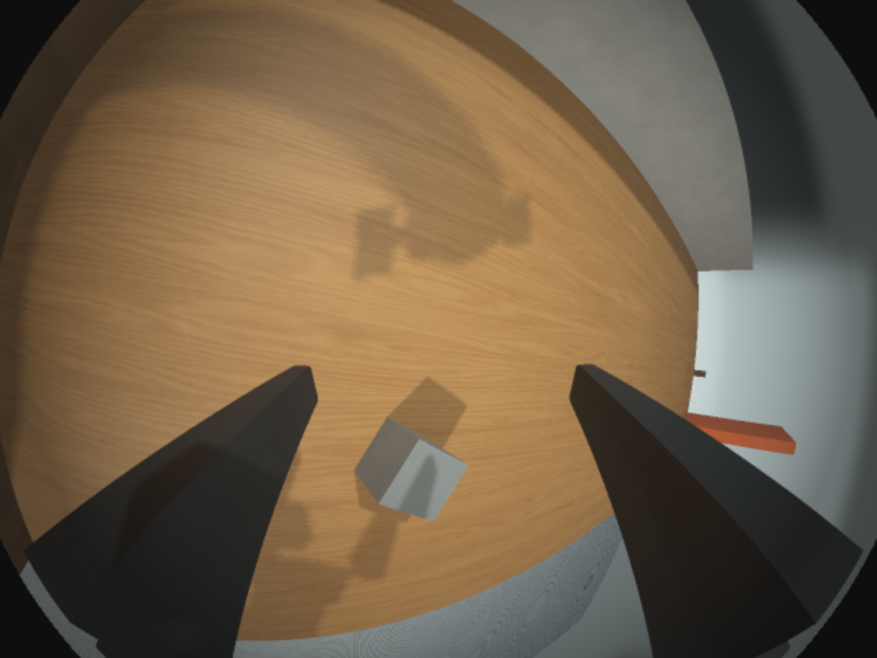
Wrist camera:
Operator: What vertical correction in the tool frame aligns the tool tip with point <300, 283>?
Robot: Up: 12 mm.
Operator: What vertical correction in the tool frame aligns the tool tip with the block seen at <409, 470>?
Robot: Down: 108 mm.
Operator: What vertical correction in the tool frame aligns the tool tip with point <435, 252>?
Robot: Up: 20 mm.
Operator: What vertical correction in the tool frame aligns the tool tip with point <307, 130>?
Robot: Up: 135 mm.
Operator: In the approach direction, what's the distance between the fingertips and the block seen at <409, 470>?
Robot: 54 mm.
